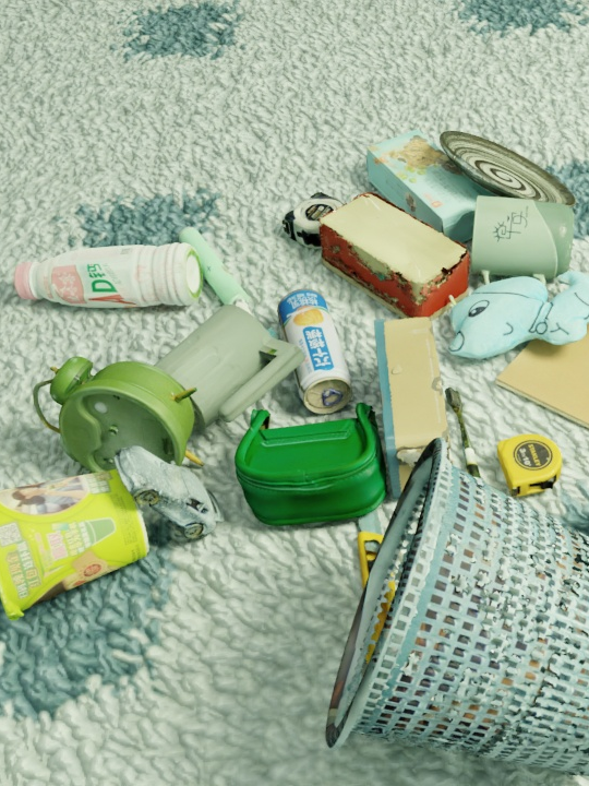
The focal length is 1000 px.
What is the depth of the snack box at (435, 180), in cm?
118.8
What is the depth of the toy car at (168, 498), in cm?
86.0
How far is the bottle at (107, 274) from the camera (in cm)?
109.1
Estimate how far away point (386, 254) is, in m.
1.05
